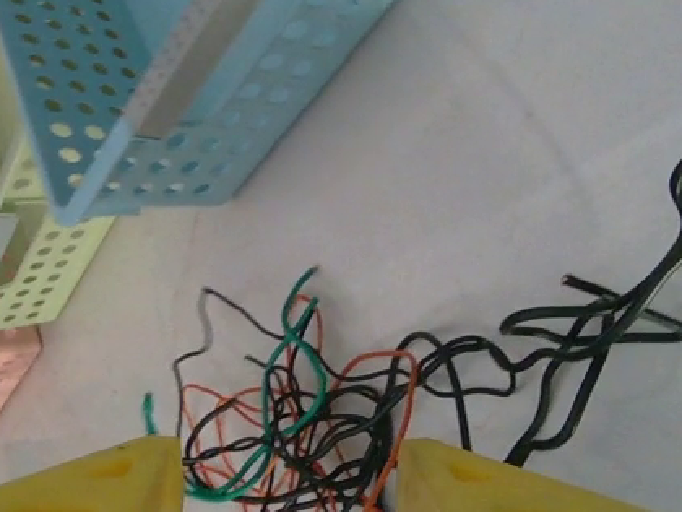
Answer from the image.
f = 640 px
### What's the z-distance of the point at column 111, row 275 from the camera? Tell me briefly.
Maybe 38.3 cm.

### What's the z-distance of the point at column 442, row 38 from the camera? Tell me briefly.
Maybe 22.3 cm.

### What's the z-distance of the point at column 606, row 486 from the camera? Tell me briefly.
Maybe 19.2 cm.

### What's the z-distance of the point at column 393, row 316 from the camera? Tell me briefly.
Maybe 24.1 cm.

